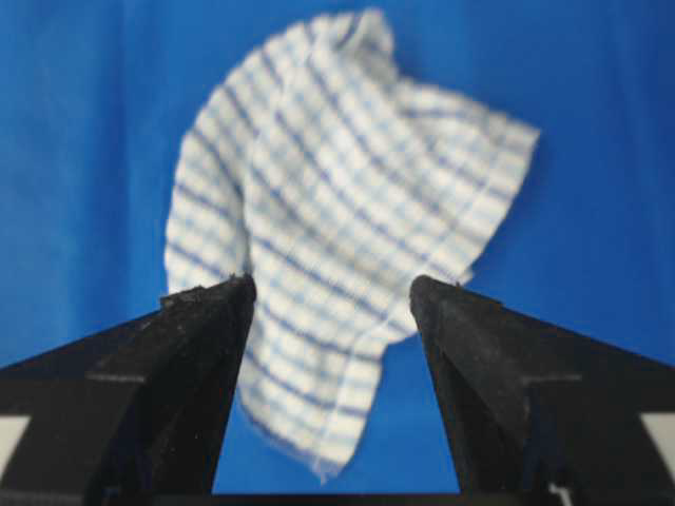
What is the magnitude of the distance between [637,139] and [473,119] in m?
0.096

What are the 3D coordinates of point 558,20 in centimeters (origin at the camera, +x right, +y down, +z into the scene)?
(13.0, -14.0, 39.5)

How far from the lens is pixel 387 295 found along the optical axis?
14.07 inches

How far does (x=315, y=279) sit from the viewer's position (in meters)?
0.360

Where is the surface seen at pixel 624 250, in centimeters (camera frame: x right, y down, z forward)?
(15.8, -0.7, 37.2)

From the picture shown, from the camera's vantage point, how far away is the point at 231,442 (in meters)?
0.343

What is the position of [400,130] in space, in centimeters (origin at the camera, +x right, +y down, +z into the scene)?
(3.6, -7.1, 36.8)

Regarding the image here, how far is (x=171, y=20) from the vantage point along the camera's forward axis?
0.379m

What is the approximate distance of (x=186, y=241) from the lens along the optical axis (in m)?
0.361

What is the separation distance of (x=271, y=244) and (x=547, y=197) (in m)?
0.153

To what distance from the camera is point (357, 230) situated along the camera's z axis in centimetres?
36.7

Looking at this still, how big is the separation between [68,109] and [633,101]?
312 millimetres

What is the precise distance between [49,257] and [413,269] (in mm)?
187

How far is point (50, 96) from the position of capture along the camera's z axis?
0.365 meters

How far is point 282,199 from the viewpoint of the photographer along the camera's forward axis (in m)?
0.369

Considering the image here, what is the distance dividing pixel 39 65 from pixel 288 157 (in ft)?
0.467

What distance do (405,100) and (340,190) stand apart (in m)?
0.062

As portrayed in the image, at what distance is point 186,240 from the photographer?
36.1cm
